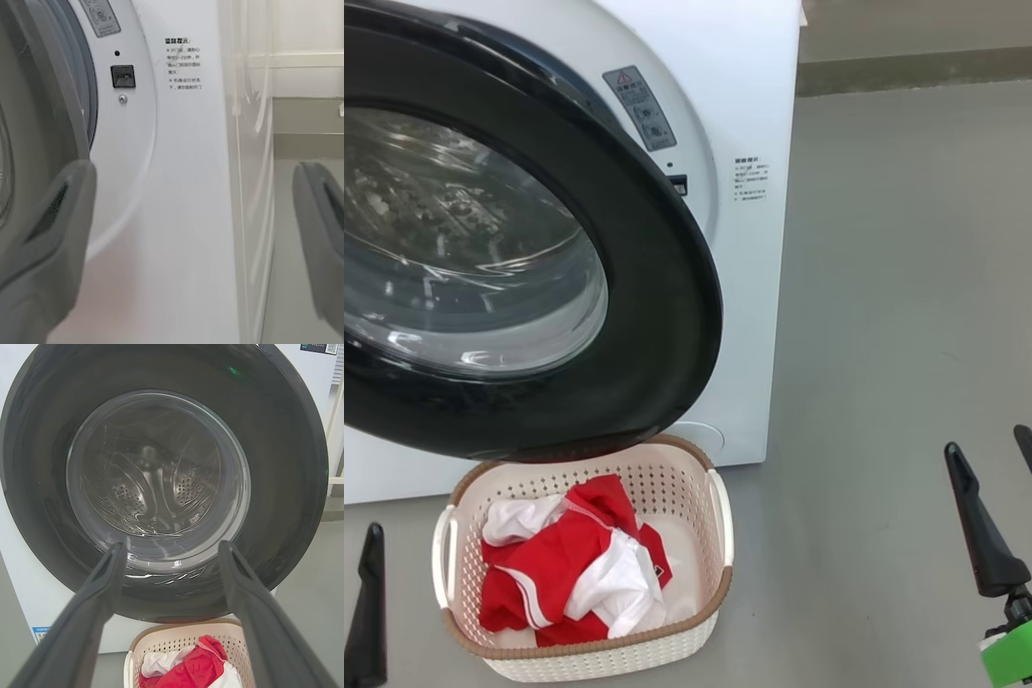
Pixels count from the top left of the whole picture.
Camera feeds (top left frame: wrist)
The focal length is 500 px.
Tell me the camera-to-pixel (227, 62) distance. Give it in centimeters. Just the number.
40.8

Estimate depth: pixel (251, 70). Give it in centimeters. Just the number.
55.2

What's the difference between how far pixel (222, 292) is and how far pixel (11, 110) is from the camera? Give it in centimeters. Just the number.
17.7

